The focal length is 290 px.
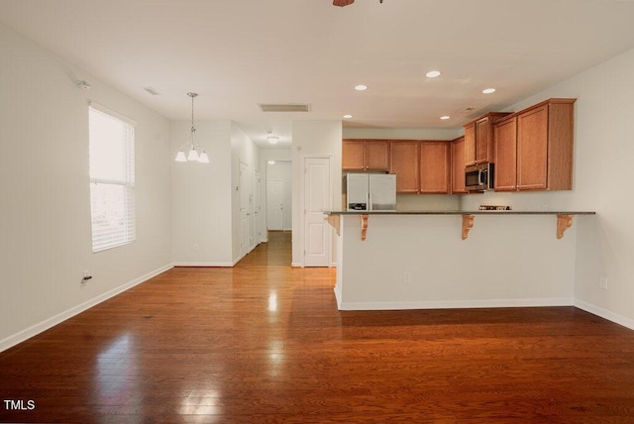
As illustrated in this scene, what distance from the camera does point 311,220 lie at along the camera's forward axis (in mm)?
5562

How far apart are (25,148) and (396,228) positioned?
3707 mm

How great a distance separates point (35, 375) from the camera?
2.08m

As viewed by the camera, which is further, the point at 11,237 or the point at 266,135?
the point at 266,135

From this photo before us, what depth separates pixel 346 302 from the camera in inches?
132

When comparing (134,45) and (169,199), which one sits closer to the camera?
(134,45)

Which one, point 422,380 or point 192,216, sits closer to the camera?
point 422,380

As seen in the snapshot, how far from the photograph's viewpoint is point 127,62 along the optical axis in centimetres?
315

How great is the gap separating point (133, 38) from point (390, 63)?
8.21ft

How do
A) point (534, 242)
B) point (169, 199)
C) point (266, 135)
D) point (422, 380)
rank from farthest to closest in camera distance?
1. point (266, 135)
2. point (169, 199)
3. point (534, 242)
4. point (422, 380)

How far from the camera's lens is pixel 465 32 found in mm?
2562

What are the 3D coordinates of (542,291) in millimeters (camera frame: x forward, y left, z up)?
(3486, -2675, -947)

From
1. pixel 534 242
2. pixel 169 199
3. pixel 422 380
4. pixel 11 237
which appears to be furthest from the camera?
pixel 169 199

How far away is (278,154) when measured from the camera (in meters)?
8.84

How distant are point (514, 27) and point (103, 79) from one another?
447 cm

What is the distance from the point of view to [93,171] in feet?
11.9

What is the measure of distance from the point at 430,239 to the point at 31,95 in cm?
426

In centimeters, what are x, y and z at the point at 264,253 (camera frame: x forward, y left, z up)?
(705, 125, -99)

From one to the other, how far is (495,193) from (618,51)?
2571mm

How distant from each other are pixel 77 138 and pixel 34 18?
1231mm

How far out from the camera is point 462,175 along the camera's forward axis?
5562mm

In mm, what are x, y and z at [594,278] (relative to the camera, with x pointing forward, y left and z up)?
(3262, -3086, -743)

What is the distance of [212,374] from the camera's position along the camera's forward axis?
211 cm
